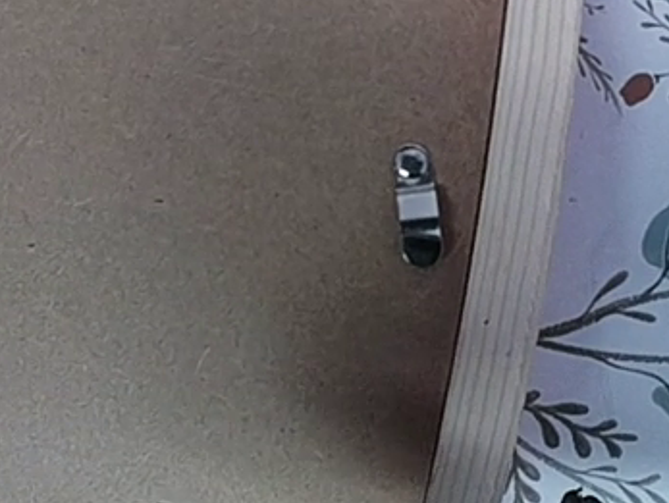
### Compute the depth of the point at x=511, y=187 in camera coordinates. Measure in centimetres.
Approx. 12 centimetres

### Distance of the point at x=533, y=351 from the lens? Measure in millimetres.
Approx. 123 millimetres

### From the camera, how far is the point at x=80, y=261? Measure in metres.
Approx. 0.14 metres

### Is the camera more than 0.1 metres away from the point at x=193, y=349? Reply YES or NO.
YES

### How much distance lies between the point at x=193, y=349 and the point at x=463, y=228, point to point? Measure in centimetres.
Approx. 6 centimetres

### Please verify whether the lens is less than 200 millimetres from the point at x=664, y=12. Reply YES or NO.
YES

